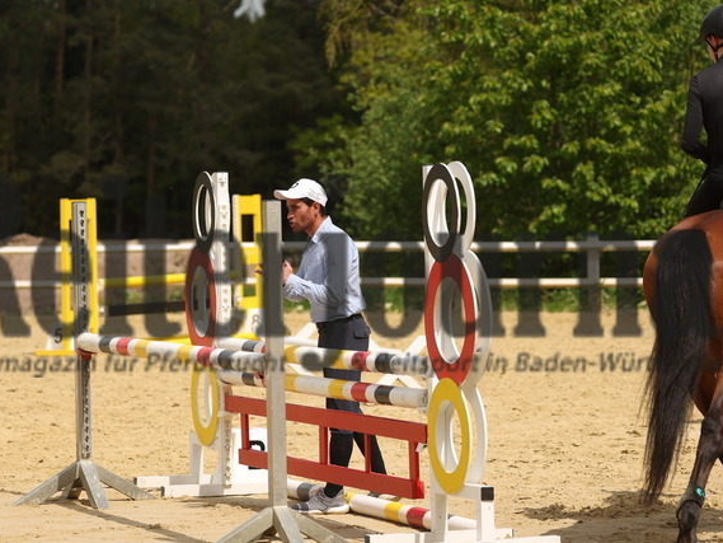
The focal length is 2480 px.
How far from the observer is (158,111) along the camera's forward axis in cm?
7609

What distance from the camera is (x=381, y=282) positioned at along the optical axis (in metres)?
35.6

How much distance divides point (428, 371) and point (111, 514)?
313cm

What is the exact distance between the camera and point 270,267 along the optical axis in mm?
10209

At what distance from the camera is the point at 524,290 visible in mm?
38889

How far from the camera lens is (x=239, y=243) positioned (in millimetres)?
17902

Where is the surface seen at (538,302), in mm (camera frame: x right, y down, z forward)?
(2701, 466, 37984)

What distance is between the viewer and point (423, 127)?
4535 cm

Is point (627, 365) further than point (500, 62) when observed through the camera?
No

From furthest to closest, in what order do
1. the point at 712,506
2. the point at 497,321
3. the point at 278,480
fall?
the point at 497,321 → the point at 712,506 → the point at 278,480

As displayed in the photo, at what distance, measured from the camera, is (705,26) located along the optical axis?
39.4 feet

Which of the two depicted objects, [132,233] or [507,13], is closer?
[507,13]

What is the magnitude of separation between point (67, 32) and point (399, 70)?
26678mm

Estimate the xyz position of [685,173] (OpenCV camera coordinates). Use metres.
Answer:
(5.18, -1.57, 39.75)

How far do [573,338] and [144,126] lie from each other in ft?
165

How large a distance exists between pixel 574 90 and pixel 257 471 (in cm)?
2594

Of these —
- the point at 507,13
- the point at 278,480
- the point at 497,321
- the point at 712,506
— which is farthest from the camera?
the point at 507,13

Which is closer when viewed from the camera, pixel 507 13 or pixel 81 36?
pixel 507 13

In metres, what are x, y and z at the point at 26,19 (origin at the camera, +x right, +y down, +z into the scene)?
(-10.26, -7.70, 75.88)

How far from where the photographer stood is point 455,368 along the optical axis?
10158mm

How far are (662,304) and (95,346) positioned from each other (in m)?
3.92

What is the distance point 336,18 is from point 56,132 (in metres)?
17.7

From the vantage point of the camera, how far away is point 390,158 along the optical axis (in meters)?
48.3
